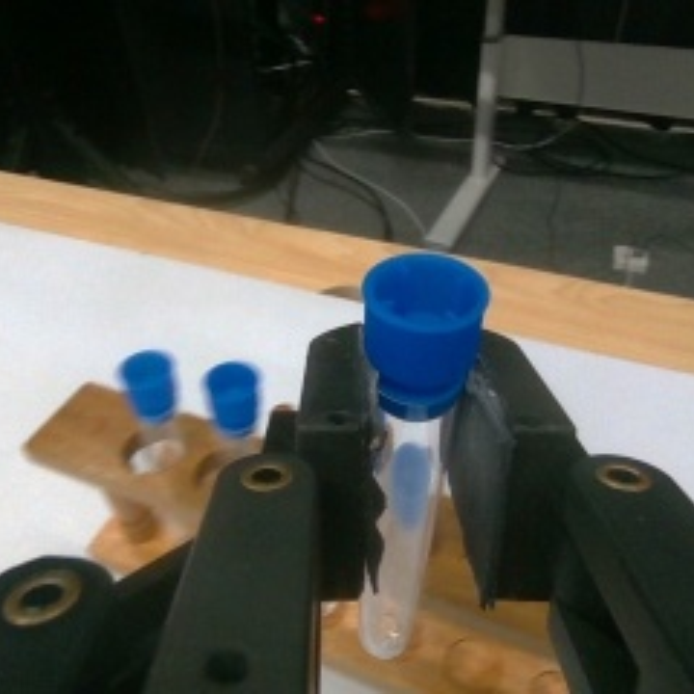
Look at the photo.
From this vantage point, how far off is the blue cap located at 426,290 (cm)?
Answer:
8.2 cm.
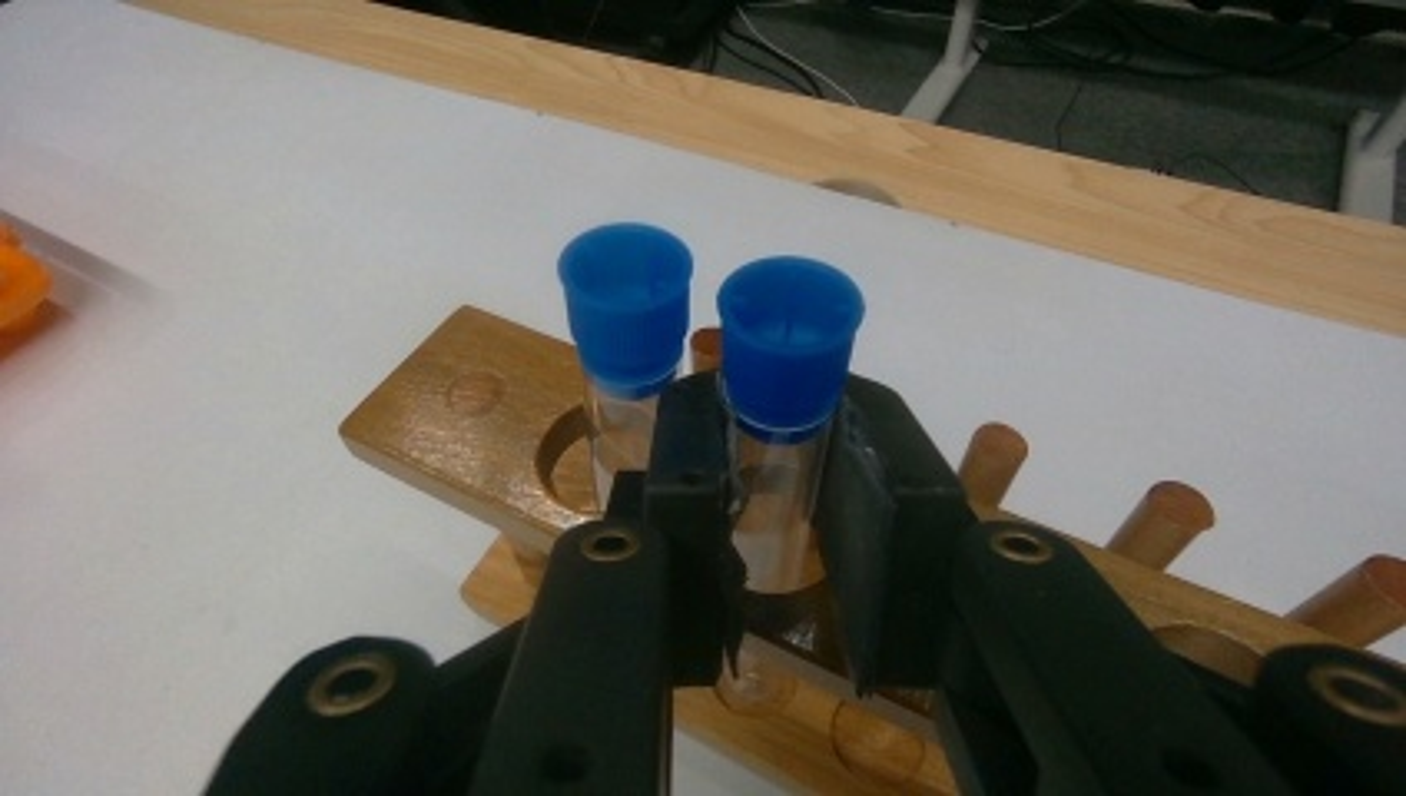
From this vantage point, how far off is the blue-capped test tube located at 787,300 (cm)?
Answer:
7.5 cm.
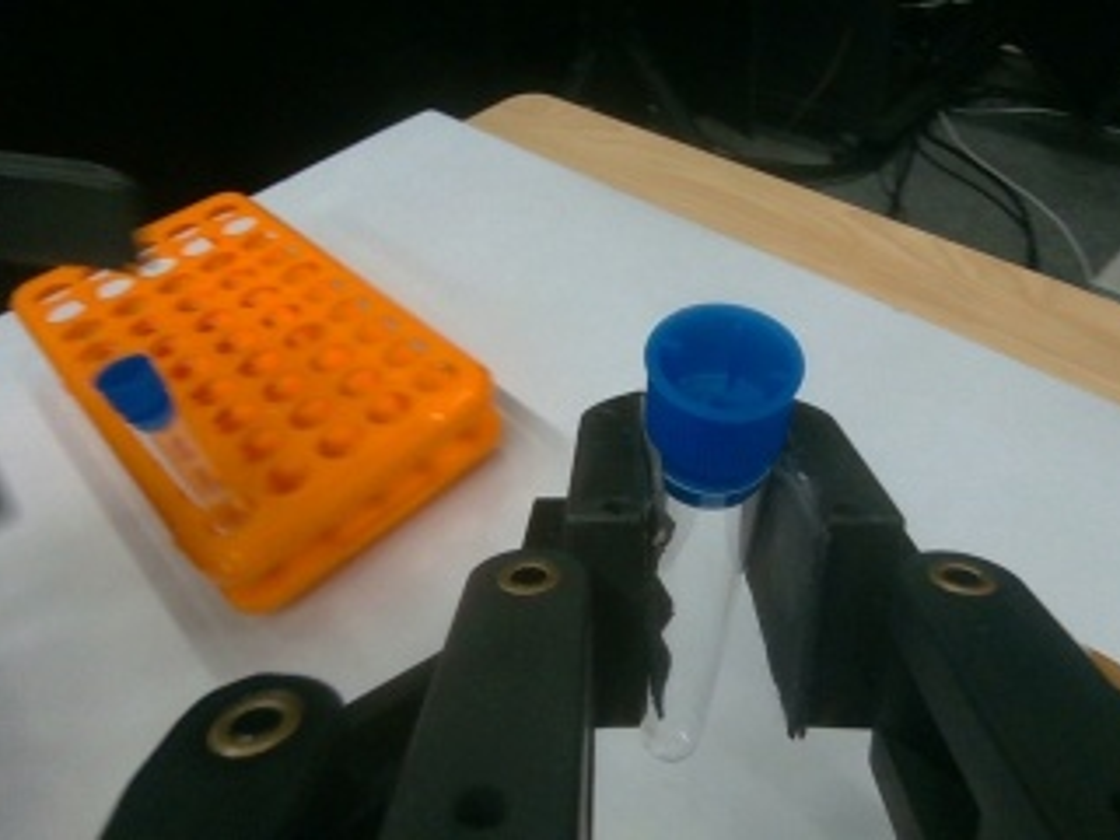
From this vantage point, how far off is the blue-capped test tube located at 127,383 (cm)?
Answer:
21.2 cm.
